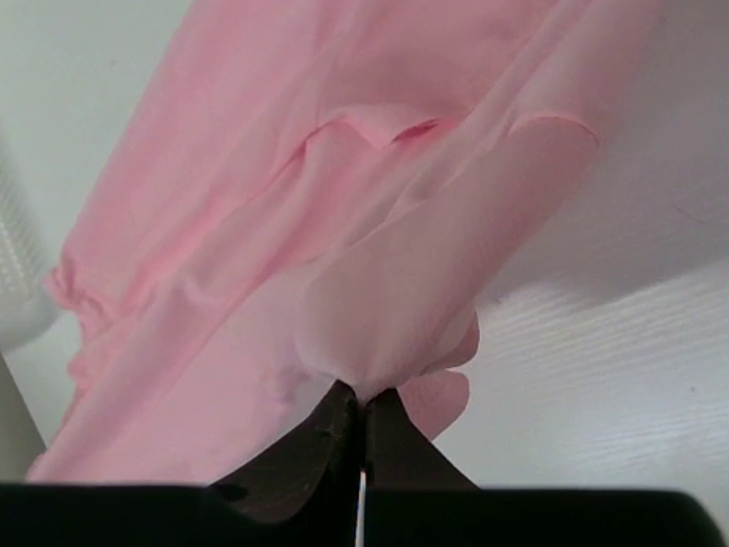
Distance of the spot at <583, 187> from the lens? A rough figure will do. 28 centimeters
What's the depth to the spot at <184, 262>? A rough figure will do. 41 centimeters
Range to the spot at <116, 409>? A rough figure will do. 47 centimeters
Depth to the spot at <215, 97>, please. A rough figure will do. 39 centimeters
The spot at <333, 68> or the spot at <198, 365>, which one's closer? the spot at <333, 68>
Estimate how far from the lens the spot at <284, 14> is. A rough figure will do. 34 centimeters
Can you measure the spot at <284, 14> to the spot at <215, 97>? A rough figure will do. 7 centimeters
